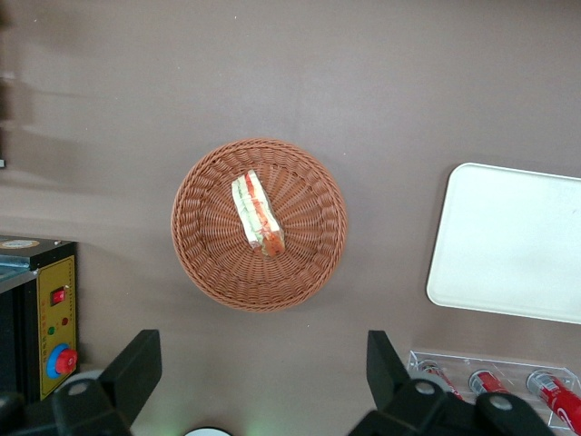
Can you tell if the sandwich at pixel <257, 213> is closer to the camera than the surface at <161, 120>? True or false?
true

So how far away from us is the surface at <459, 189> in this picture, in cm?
around 62.7 cm

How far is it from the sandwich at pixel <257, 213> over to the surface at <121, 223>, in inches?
around 11.3 in

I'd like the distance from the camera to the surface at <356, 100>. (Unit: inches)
around 23.9 in

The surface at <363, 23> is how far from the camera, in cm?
around 58.7 cm

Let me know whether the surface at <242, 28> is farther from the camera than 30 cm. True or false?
true

